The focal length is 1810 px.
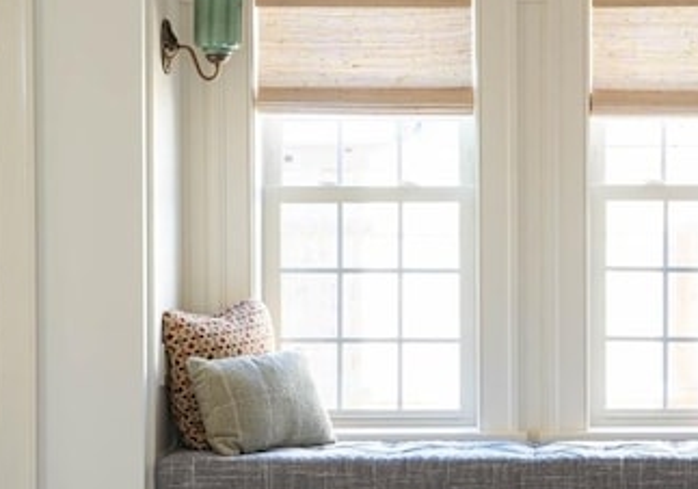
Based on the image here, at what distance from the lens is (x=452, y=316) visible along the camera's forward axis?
18.1 ft

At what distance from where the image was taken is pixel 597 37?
5.37 metres

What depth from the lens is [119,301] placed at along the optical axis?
488 cm

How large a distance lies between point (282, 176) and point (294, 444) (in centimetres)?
87

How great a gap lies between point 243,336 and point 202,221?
16.7 inches

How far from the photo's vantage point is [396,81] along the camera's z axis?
213 inches

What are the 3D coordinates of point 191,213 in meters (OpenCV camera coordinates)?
(-0.47, -0.09, 5.45)

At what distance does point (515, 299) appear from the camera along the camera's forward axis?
211 inches

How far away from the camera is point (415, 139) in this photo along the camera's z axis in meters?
5.51

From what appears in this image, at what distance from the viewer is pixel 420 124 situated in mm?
5503

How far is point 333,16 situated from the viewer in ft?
17.8

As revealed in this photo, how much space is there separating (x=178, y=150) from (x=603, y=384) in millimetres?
1459

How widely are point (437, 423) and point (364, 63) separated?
110 cm

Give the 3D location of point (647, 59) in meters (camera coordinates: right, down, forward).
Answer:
(0.89, -0.55, 5.35)

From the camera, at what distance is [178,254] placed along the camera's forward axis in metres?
5.40

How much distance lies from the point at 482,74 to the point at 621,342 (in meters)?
0.92

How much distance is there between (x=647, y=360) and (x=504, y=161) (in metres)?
0.76

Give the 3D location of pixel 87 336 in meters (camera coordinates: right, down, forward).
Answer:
(-0.70, 0.25, 4.88)
